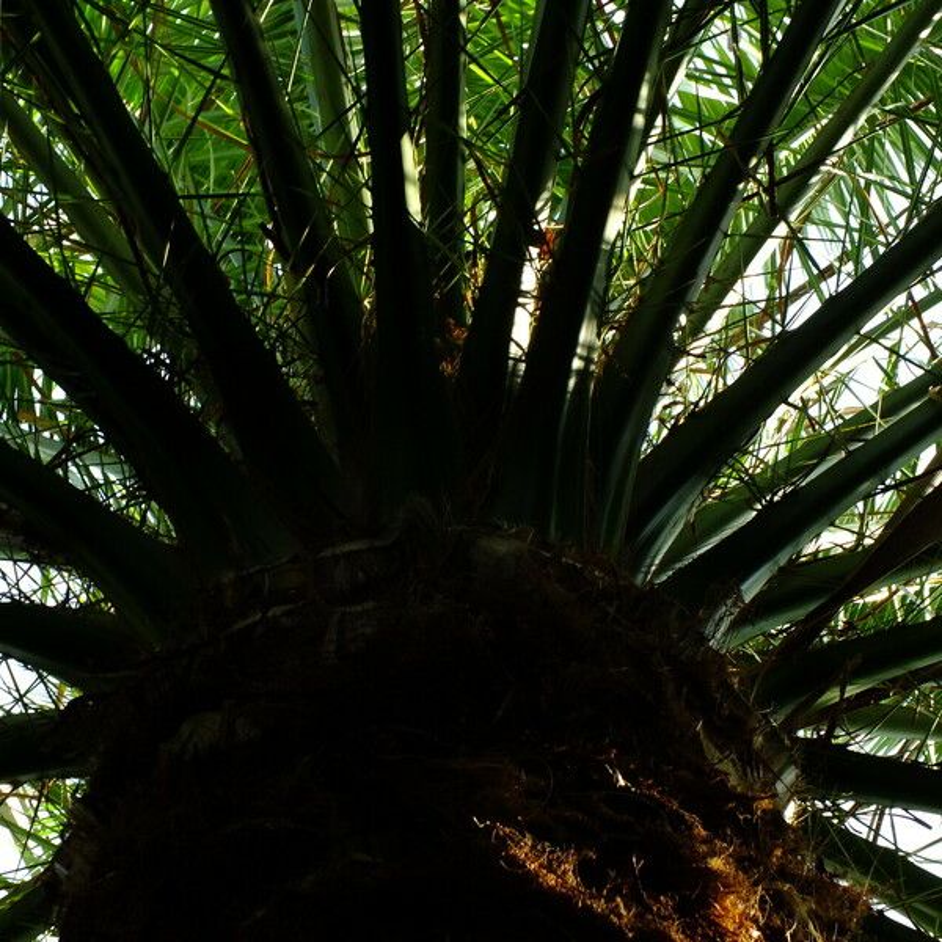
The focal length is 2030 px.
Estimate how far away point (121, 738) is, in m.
1.999
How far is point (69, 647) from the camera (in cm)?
229.5
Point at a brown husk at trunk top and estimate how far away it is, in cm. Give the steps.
Position in the image: (437, 768)
Opposite edges: (98, 762), (770, 787)
Size in pixels = √((770 - 98)² + (787 - 762)²) = 672 px
True size ≈ 62.0 cm
Distance = focal length × true size / size in pixels = 2030 × 62.0 / 672 = 187.3 cm
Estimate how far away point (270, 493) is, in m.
2.224
